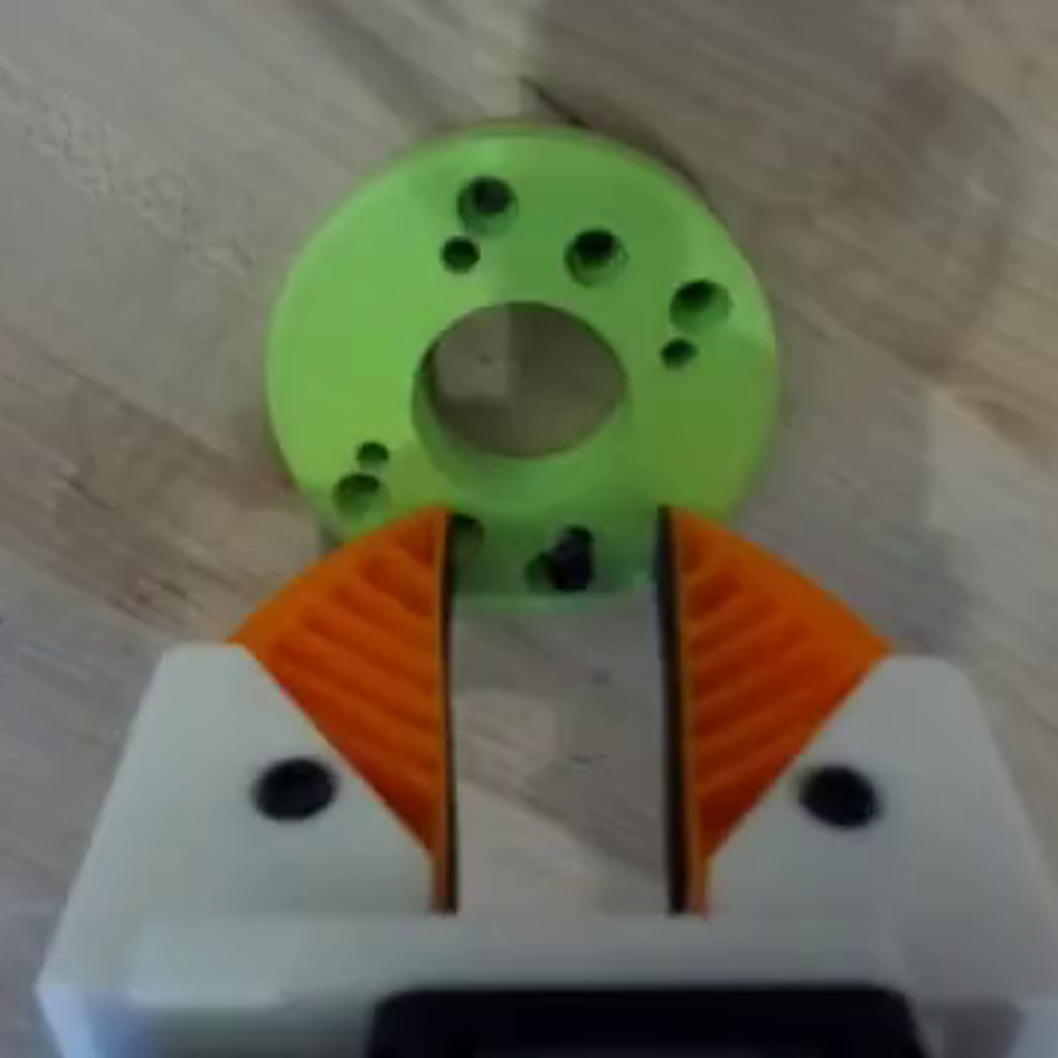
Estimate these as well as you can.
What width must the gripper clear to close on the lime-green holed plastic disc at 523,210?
8.7 cm.
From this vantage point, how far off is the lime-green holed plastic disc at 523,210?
17.1 cm.
